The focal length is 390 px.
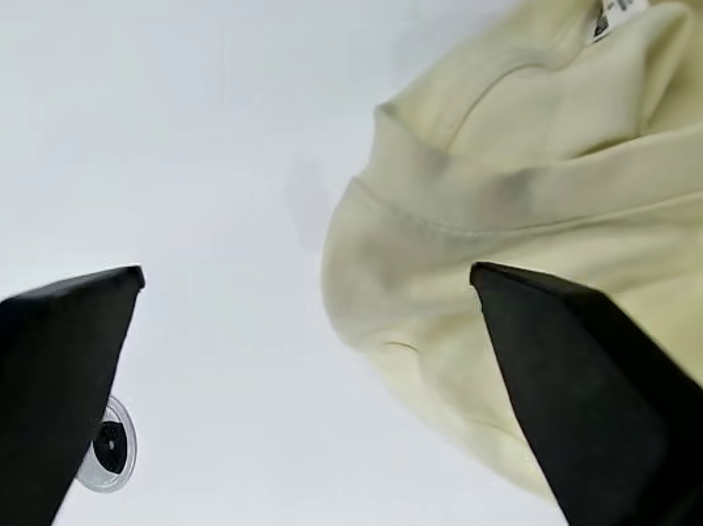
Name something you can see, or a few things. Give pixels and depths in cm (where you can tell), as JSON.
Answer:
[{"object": "small white label", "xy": [619, 7]}, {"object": "ribbed collar", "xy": [495, 186]}, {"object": "small round disc", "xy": [109, 448], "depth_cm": 24.6}]

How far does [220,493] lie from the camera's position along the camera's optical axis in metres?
0.217

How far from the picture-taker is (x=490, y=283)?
3.63 inches

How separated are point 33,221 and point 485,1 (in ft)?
1.016

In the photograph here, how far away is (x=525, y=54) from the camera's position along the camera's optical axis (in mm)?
137

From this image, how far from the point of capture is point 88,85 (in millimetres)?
259

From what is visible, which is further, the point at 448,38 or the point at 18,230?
the point at 18,230

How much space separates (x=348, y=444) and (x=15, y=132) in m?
0.317

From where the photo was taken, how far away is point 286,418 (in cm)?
20.4

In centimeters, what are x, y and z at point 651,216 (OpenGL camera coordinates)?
(9.2, 1.4, -12.6)

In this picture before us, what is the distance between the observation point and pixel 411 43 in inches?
7.48

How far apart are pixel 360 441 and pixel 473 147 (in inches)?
5.50

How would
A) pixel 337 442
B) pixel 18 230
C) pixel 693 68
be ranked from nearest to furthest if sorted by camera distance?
1. pixel 693 68
2. pixel 337 442
3. pixel 18 230

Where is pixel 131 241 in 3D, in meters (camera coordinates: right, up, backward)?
(-0.138, 0.014, -0.243)

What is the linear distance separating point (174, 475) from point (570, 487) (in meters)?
0.231

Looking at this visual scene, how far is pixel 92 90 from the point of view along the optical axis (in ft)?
0.846

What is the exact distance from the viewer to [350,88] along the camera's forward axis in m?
0.200

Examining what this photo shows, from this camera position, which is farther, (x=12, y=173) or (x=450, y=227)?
(x=12, y=173)
